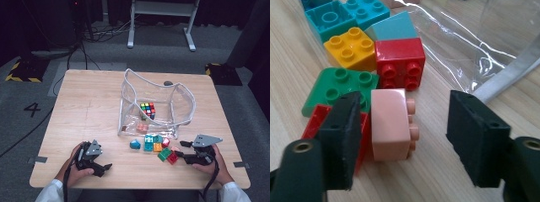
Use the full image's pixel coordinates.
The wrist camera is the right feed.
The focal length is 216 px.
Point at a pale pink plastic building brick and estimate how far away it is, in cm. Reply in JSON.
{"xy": [391, 124], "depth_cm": 11.1}
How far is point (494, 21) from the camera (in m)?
0.204
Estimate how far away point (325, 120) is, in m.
0.074
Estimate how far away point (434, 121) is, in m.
0.146
